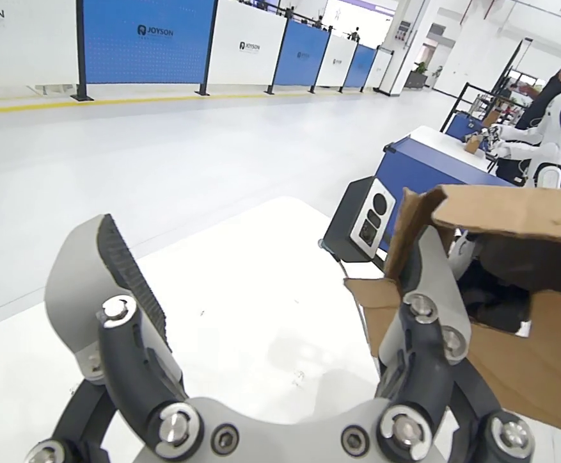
* **pixel 392,79 z distance from camera (m):** 6.35
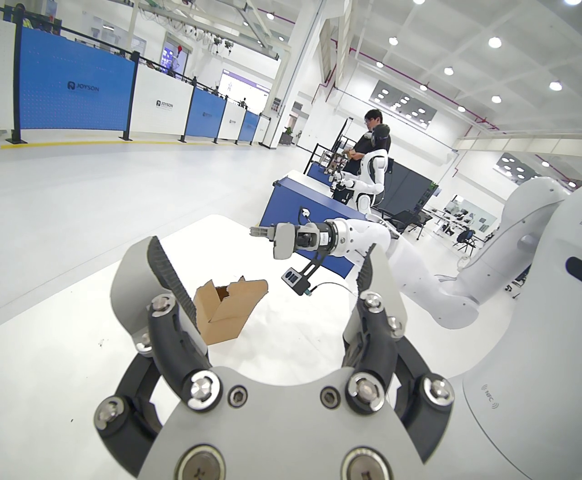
* **the carton near 227,309 z distance from camera (m):** 0.37
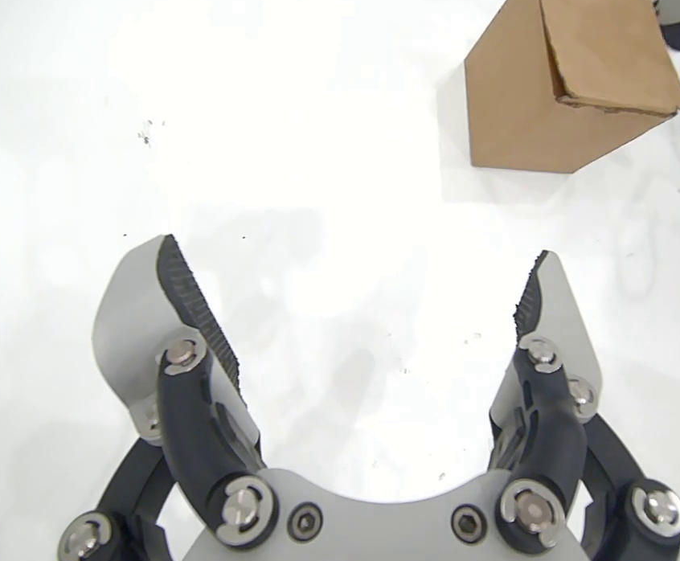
* **pixel 109,47 z distance from camera (m):** 0.21
